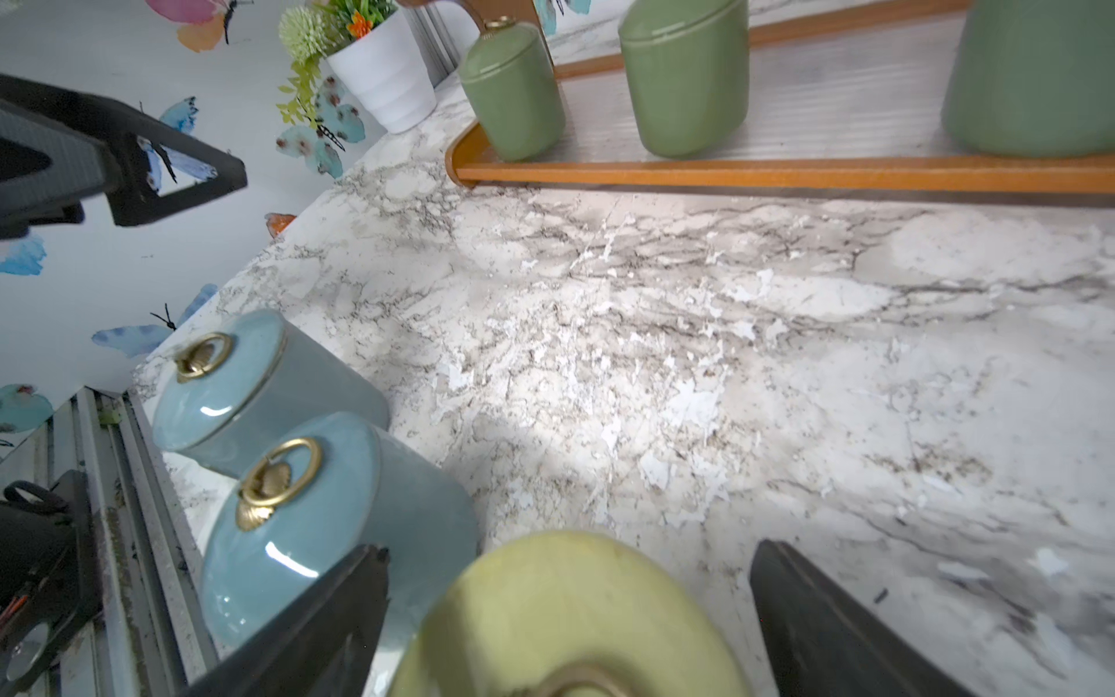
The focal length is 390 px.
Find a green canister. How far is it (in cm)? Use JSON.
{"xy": [509, 83], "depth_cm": 30.3}
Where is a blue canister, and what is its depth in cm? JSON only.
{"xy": [257, 378], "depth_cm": 18.6}
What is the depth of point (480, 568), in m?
0.091
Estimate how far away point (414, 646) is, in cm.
8.5
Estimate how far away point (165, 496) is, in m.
0.340
